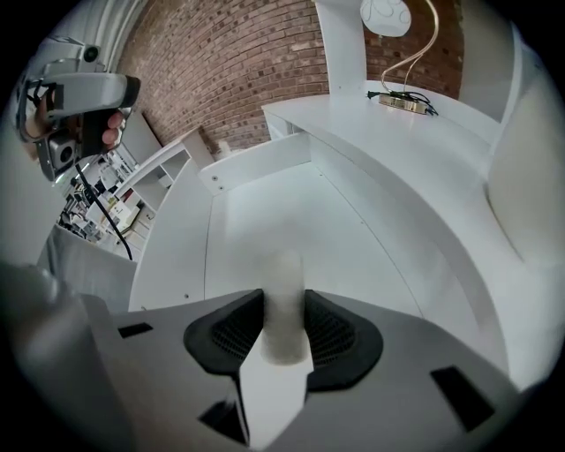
Can you tell how far the small white cylinder seen at (285, 281) is from the camera? 10.7 cm
depth from camera for the drawer seen at (265, 222) 24.3 cm
Using depth, how far is the drawer seen at (265, 222) from the small white cylinder seen at (285, 281)? 15.1 cm
Say how far point (161, 219) is from point (392, 199). 29.3 cm
What is the Euclidean distance between point (186, 122) and point (236, 145)? 76.2 cm
Point (256, 257) is how far from the camera? 20.5 cm
camera to point (266, 109) distance pls 43.3 cm
